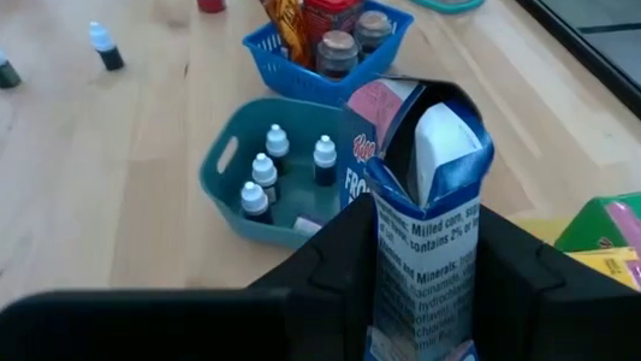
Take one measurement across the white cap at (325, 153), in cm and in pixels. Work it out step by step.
Physical span ≈ 2.6 cm
Endpoints: (325, 135), (325, 167)
Span in the image = 167 − 135 = 32 px
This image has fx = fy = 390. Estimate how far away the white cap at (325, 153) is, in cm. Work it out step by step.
Depth = focal length × physical span / span in the image = 390 × 2.6 / 32 = 31.7 cm
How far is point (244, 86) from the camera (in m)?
0.408
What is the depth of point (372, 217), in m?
0.088
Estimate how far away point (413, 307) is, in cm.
7.7
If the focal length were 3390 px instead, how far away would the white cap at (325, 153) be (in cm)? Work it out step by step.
Depth = focal length × physical span / span in the image = 3390 × 2.6 / 32 = 275.4 cm
